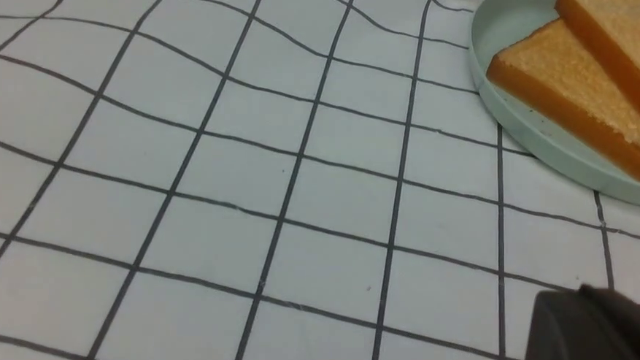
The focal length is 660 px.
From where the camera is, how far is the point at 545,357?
0.349ft

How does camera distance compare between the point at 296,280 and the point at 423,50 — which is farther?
the point at 423,50

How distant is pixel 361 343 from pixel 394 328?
0.59 inches

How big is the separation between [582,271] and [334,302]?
0.113 metres

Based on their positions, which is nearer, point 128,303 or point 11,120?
point 128,303

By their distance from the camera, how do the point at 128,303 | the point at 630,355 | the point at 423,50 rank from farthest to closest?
the point at 423,50 → the point at 128,303 → the point at 630,355

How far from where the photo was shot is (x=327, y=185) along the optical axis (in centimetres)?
29.6

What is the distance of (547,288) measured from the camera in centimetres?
27.8

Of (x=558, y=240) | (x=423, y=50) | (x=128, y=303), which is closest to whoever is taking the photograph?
(x=128, y=303)

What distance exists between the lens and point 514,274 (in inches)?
11.03

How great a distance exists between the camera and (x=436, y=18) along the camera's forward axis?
1.315 feet

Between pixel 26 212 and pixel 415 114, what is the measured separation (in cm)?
18.8

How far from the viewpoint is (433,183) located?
0.308m

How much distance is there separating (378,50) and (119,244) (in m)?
0.187

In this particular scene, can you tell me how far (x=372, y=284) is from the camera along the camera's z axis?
26.5 cm

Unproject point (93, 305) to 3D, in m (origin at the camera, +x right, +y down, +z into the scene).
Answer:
(-0.081, 0.045, 0.238)

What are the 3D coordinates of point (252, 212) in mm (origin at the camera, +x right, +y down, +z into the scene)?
(-28, 14, 279)

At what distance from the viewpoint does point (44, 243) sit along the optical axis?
251mm

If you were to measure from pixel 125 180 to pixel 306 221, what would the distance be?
78 mm

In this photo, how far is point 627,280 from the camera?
0.947 ft

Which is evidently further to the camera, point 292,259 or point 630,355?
point 292,259

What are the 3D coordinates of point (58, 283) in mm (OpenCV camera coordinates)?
(-95, 38, 241)

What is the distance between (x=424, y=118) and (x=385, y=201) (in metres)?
0.064
